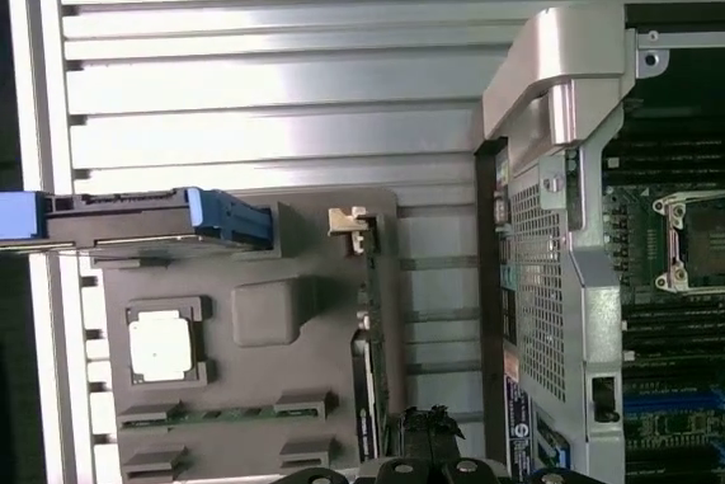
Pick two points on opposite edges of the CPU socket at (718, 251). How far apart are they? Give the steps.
Real size ≈ 7.4 cm
Edges: (717, 190), (720, 290)
Size in the image = √((720 - 717)² + (290 - 190)²) = 100 px
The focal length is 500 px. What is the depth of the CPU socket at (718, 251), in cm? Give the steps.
Distance = focal length · real size / size in the image = 500 · 7.4 / 100 = 37.0 cm
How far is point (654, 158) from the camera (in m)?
0.36
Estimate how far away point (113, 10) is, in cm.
36.7
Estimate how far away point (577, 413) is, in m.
0.22
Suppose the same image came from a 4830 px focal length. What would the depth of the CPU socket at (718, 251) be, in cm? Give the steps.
Distance = focal length · real size / size in the image = 4830 · 7.4 / 100 = 357.4 cm
